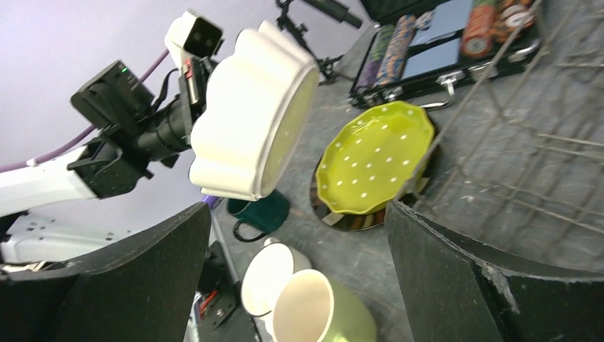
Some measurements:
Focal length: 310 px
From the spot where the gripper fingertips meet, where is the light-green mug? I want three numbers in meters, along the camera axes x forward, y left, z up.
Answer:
0.201, -0.025, -0.141
